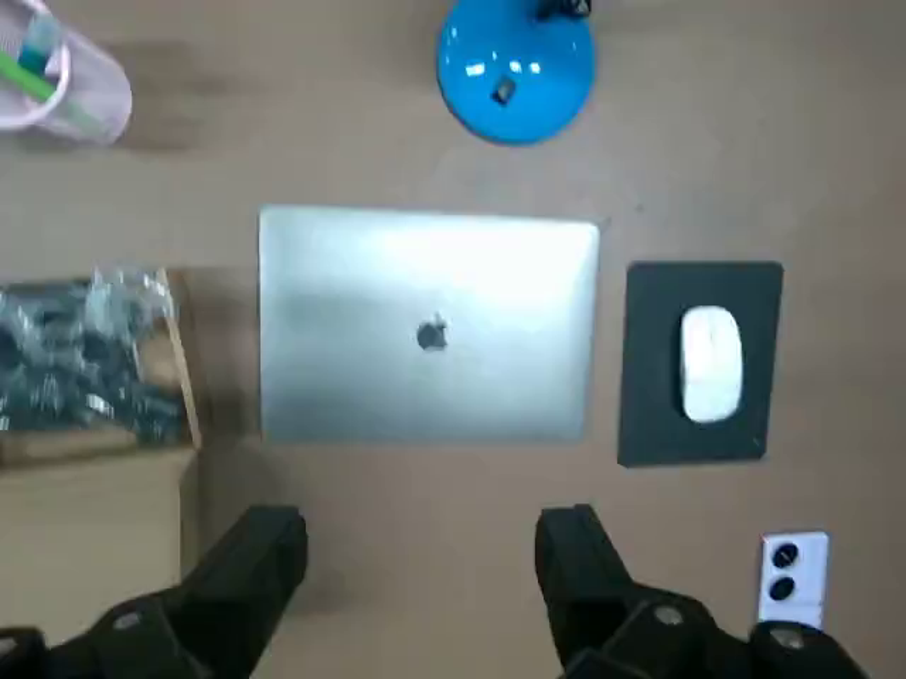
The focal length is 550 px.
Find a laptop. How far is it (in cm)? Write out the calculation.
Location: (414, 326)
Edge pixels: (260, 323), (593, 325)
Apparent size = sqrt((593 - 260)^2 + (325 - 323)^2) = 333 px
True size: about 30.7 cm
Depth = focal length * true size / apparent size = 550 * 30.7 / 333 = 50.7 cm
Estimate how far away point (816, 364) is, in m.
0.563
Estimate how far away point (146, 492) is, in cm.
44.7
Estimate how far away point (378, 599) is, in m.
0.549
